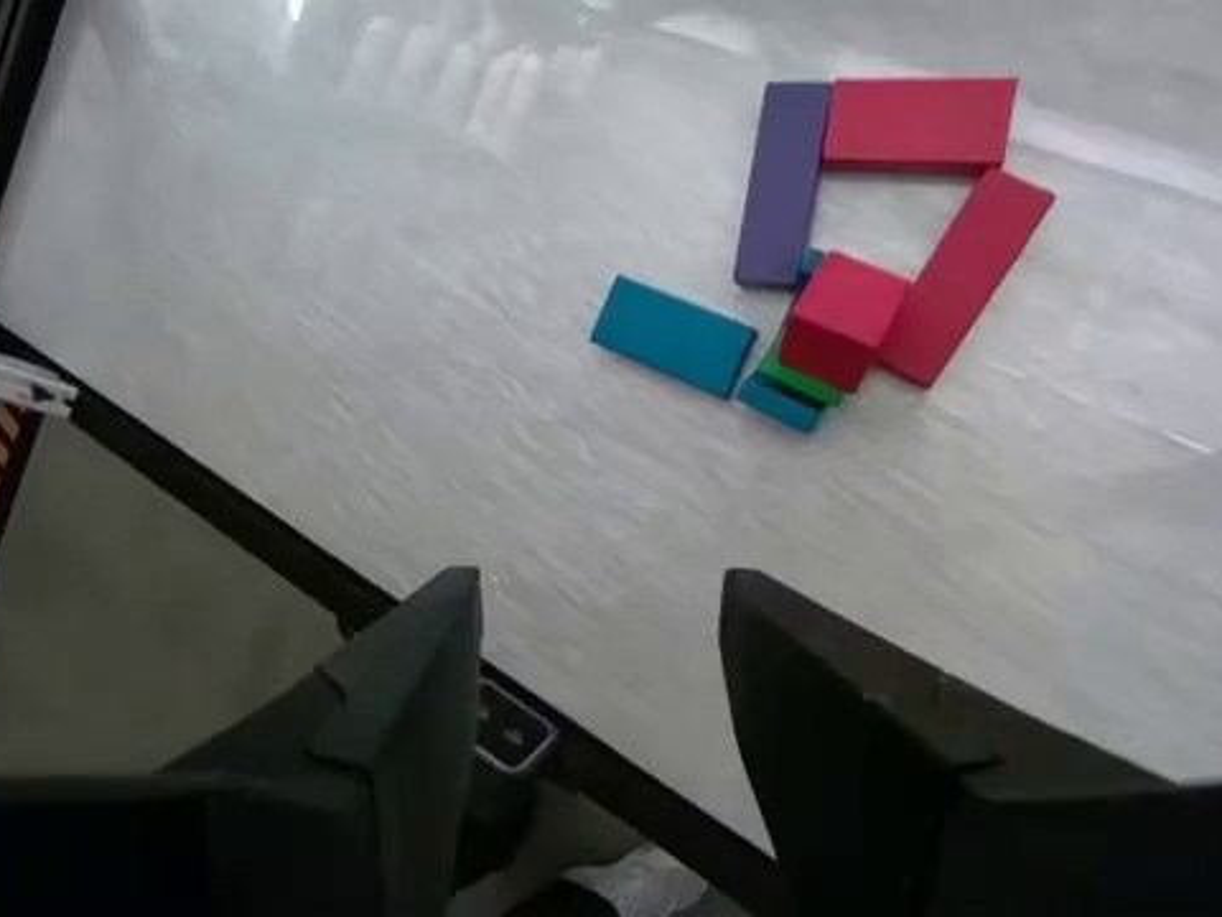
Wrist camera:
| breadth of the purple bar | 2.5cm |
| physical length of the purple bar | 7.6cm |
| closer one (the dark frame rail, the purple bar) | The purple bar |
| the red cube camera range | 26.2cm |
